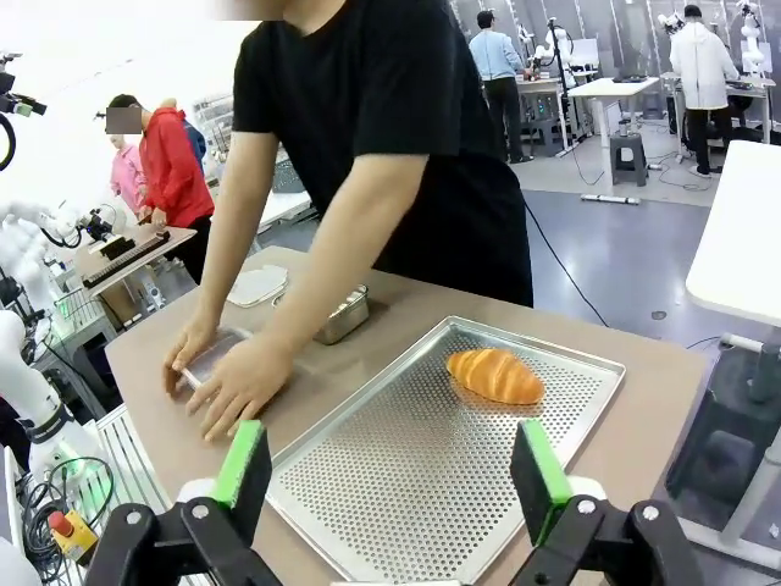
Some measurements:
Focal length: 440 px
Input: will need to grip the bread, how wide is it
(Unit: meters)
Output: about 0.06 metres
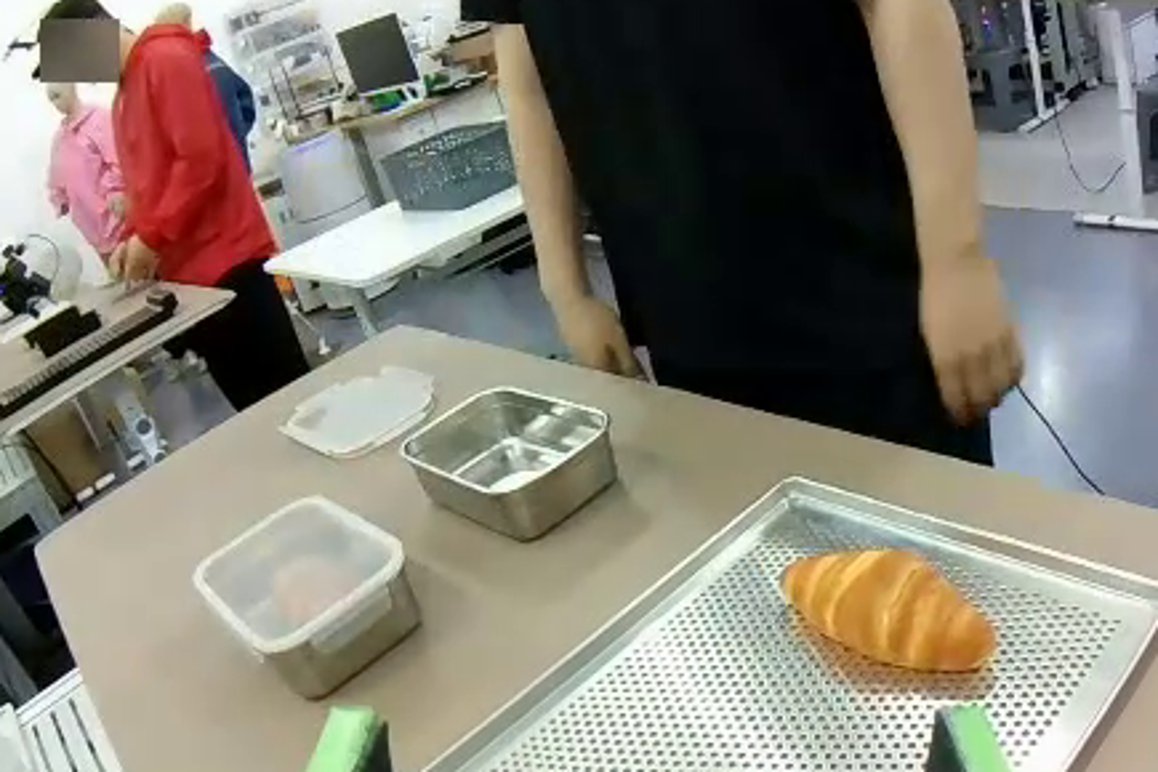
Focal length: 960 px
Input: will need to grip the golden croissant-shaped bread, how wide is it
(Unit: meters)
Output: about 0.06 metres
